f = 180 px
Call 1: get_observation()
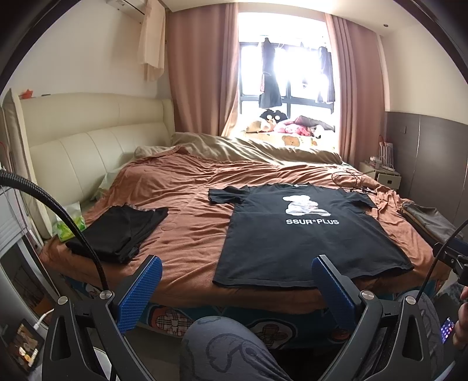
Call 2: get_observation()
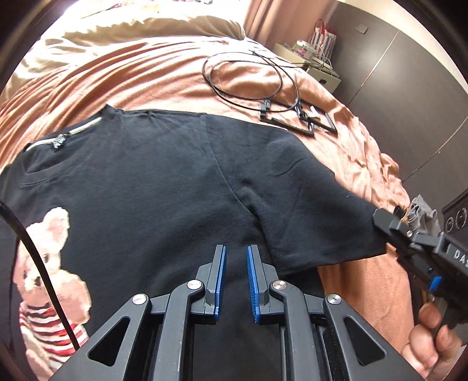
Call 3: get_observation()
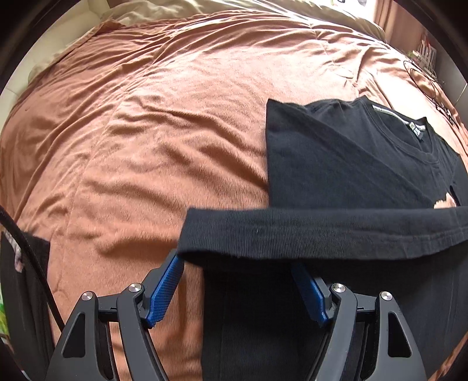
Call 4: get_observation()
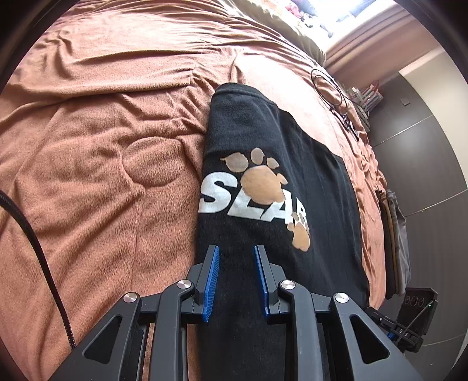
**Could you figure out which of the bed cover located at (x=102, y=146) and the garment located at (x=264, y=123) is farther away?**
garment

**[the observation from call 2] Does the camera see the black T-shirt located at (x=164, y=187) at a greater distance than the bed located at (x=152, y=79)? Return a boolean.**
False

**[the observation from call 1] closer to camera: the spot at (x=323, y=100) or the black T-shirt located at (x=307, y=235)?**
black T-shirt located at (x=307, y=235)

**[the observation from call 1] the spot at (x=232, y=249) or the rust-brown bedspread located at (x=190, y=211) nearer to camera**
spot at (x=232, y=249)

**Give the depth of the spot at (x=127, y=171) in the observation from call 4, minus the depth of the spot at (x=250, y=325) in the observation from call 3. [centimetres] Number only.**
2.7

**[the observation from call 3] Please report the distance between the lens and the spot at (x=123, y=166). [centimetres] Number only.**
15.8

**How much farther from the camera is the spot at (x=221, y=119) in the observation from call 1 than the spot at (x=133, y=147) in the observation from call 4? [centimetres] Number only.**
156.3

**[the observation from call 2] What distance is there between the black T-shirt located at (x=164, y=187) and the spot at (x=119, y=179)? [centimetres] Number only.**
5.3

